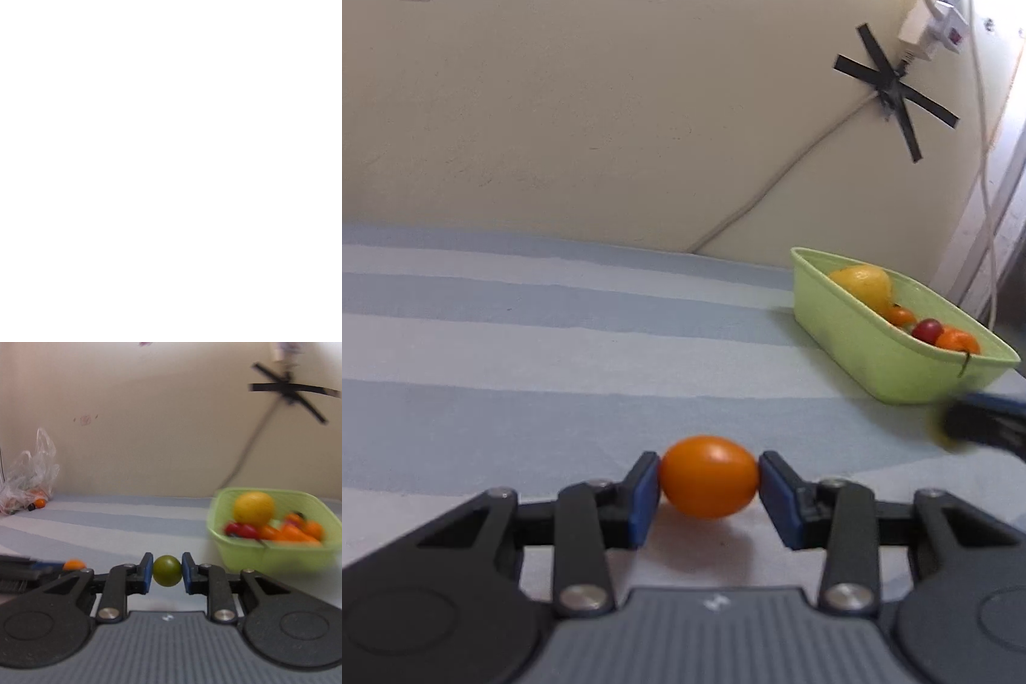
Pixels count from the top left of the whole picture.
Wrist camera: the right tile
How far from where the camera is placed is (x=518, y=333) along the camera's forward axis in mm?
249

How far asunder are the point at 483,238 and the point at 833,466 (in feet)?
1.121

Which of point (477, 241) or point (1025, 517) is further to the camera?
point (477, 241)

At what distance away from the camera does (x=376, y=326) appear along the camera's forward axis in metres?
0.212

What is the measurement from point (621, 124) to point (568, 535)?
399 mm

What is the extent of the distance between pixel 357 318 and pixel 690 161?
34.4 centimetres

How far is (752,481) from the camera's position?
0.468ft

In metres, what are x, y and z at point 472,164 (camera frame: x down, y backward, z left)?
(-0.165, -0.362, 0.198)

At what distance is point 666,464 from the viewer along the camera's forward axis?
147mm

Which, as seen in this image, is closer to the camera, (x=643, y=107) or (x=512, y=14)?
(x=512, y=14)

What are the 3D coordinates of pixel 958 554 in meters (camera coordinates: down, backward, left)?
(0.037, -0.061, -0.047)

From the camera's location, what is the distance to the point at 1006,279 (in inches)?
23.39

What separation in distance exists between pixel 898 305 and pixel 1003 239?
1.162 ft

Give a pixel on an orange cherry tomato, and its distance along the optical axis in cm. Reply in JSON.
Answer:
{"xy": [709, 476], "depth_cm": 14.0}

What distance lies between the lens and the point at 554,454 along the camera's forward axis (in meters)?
0.177

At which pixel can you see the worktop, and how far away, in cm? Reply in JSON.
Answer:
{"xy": [464, 367], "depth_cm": 20.8}

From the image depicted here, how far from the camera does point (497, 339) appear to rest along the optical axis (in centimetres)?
23.7

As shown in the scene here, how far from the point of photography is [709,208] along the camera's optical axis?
476mm

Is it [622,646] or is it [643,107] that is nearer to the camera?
[622,646]
